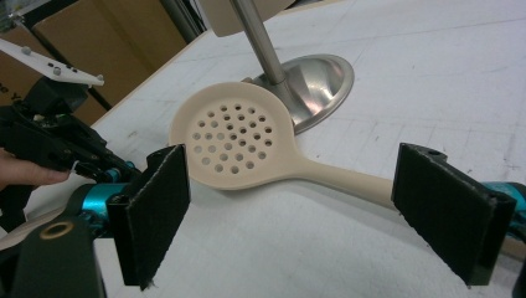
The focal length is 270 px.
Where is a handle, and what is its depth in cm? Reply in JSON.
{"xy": [371, 188], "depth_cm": 15.6}
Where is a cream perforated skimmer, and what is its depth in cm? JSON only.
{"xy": [232, 122], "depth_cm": 23.5}
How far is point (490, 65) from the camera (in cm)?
19.3
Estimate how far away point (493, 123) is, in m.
0.160
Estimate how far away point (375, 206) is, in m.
0.156
